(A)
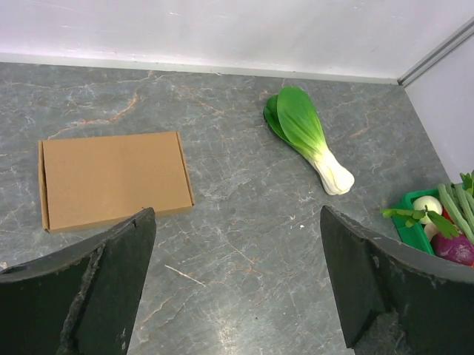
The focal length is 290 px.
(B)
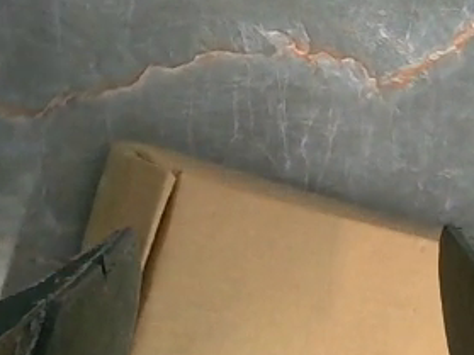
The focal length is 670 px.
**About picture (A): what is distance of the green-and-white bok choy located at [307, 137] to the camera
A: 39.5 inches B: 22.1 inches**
B

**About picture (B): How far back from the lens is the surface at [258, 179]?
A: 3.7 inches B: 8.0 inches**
B

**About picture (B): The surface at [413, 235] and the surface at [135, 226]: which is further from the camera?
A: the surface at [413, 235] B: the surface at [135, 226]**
A

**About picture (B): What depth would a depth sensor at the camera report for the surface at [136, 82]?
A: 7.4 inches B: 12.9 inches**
A

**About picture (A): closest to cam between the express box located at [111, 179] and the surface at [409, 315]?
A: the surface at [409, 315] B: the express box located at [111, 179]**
A

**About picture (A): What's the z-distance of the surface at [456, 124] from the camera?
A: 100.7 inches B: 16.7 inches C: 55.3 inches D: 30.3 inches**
D

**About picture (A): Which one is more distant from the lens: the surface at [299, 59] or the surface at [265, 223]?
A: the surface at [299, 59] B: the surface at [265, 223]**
A

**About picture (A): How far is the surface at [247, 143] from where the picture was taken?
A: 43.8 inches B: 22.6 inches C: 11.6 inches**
B

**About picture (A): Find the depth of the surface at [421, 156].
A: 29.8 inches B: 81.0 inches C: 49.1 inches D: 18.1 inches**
A

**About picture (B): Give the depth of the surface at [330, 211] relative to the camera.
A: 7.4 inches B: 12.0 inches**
A

